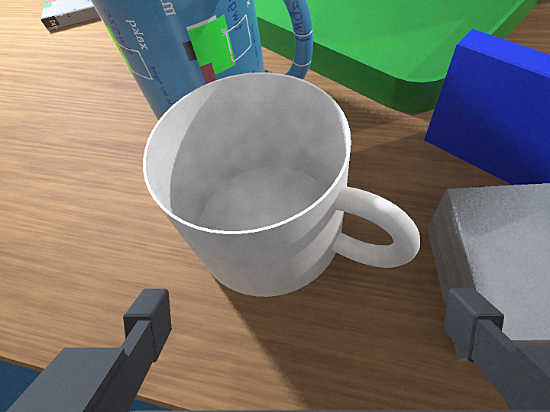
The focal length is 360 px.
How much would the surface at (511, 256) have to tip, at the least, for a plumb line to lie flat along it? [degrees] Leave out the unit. 90
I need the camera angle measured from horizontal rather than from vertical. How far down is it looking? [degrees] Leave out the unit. 58
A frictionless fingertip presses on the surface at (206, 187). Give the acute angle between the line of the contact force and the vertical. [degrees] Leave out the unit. 89
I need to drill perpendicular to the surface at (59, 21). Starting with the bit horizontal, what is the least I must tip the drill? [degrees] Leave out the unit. 0
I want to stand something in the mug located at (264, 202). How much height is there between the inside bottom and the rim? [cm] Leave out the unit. 6.9
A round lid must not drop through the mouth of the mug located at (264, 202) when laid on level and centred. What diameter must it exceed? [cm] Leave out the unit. 8.2
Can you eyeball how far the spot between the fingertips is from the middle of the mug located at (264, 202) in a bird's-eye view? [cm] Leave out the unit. 7.2
